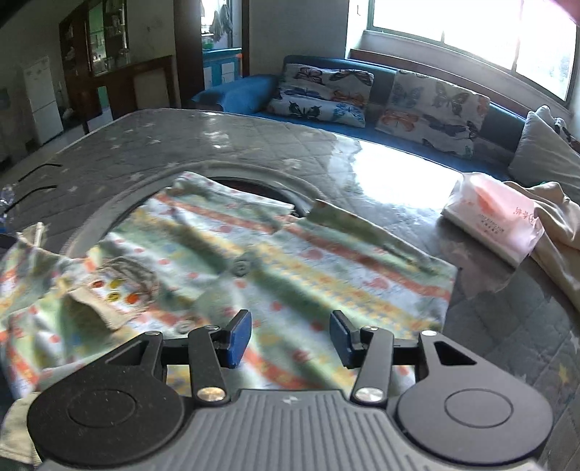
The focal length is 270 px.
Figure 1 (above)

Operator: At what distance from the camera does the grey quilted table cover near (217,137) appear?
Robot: 43.4 cm
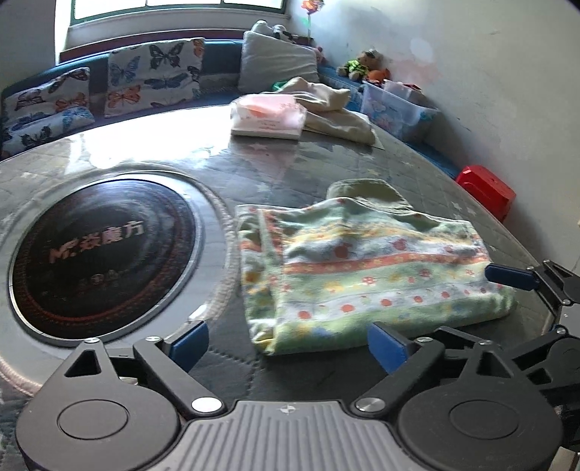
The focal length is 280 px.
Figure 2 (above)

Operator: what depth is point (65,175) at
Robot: 31.1 cm
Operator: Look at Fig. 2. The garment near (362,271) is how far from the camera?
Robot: 24.4 cm
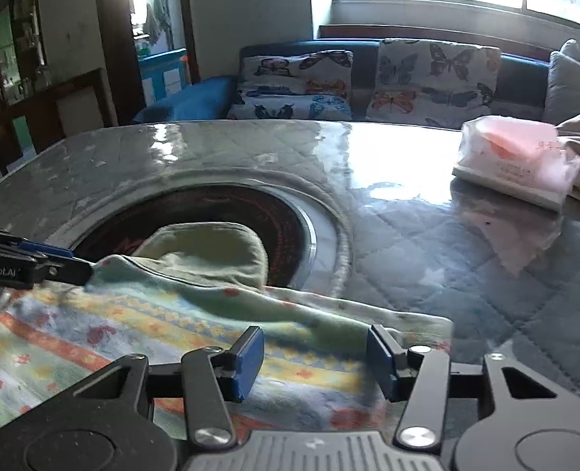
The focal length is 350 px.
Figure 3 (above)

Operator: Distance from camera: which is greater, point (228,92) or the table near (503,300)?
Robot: point (228,92)
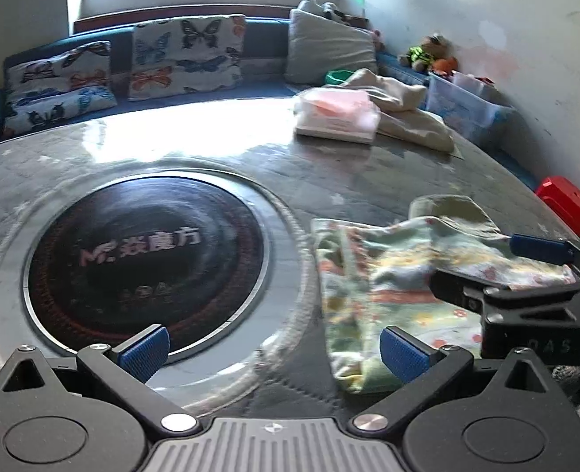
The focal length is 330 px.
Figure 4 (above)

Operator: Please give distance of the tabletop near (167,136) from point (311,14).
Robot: 177.0 cm
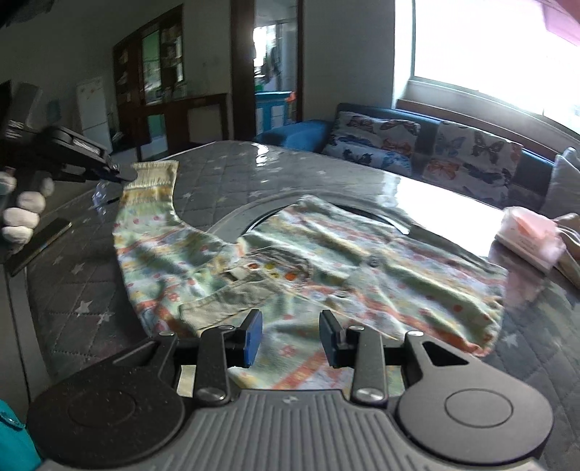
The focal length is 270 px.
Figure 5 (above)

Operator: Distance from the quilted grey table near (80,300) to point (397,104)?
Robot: 228.7 cm
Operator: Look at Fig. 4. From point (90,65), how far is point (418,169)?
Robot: 165.2 cm
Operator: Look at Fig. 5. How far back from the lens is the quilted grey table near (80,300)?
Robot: 24.6 cm
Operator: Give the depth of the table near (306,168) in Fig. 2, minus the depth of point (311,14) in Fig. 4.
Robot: -128.0 cm
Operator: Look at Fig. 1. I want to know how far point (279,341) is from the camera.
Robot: 17.8 cm
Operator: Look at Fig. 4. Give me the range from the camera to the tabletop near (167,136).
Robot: 43.0 cm
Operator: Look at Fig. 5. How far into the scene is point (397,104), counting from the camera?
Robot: 181.1 cm
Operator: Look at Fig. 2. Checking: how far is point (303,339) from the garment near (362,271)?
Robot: 9.2 cm
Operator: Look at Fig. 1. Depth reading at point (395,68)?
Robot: 137.0 cm
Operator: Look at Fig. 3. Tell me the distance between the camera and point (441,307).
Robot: 19.3 cm
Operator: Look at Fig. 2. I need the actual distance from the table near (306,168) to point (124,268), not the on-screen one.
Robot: 27.6 cm
